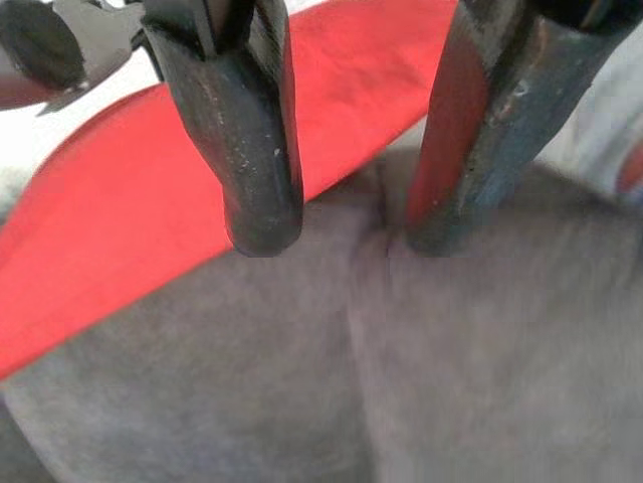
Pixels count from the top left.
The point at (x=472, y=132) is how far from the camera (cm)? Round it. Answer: around 6 centimetres
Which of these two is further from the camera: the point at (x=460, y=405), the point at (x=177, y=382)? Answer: the point at (x=177, y=382)
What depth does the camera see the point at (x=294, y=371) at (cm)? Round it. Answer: around 44 centimetres
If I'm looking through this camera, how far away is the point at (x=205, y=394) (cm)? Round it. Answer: around 45 centimetres
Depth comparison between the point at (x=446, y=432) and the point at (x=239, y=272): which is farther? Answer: the point at (x=239, y=272)
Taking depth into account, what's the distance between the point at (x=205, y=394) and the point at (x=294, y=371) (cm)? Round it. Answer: around 11 centimetres
